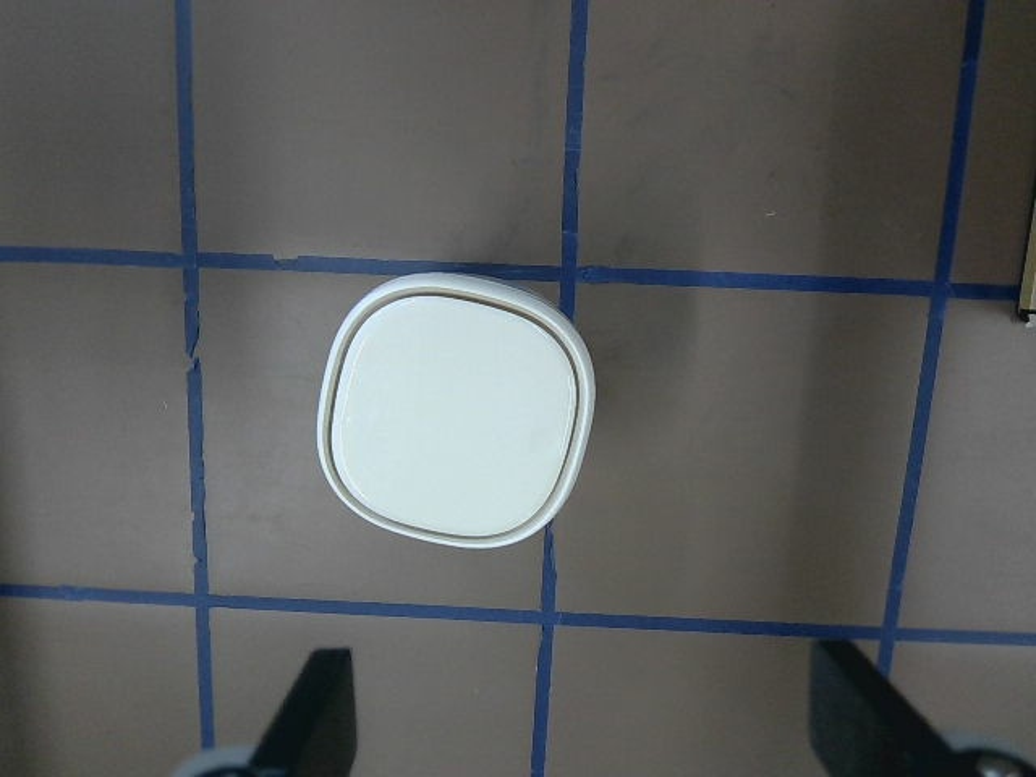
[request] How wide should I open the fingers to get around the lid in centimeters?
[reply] Roughly 12.8cm
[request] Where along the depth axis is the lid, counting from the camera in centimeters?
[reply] Roughly 35.5cm
